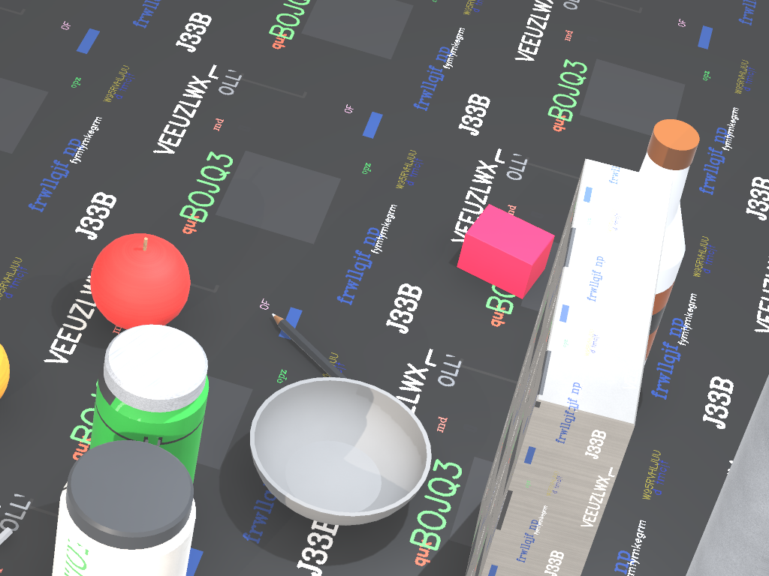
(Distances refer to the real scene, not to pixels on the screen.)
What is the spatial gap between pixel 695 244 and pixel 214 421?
424 mm

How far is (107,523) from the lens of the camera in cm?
129.3

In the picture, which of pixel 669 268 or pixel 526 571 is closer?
pixel 526 571

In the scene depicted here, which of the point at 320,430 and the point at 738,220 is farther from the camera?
the point at 738,220

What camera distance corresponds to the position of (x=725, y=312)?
1.693m

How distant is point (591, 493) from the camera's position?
120.7 cm

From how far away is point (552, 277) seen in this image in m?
1.340

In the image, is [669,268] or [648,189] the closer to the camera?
[648,189]

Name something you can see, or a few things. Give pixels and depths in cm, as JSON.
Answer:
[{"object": "box", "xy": [576, 381], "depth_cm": 118.2}, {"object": "bowl", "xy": [339, 450], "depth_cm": 152.9}]

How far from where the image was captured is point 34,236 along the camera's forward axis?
1630 millimetres

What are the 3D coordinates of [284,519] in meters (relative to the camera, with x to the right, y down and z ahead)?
(-0.065, 0.150, 1.484)

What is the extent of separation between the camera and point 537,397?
3.838 feet

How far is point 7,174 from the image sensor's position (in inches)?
65.79

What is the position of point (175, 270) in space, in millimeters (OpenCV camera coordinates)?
(-141, -12, 1551)

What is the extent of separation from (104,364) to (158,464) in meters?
0.072

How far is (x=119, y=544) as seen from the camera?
1.296m

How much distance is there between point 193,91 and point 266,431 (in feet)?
1.209

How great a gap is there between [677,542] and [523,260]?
0.243 metres
